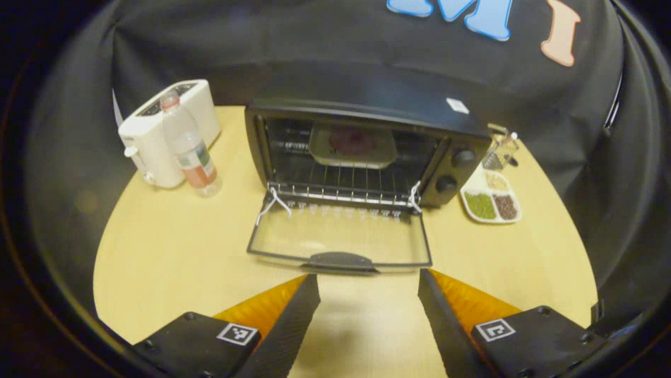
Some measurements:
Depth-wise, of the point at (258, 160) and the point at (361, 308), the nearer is the point at (361, 308).
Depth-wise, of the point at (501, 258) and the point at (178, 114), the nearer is the point at (178, 114).
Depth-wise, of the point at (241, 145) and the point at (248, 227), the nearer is the point at (248, 227).
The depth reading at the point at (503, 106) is 20.7 inches.
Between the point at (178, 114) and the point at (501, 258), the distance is 24.8 inches.
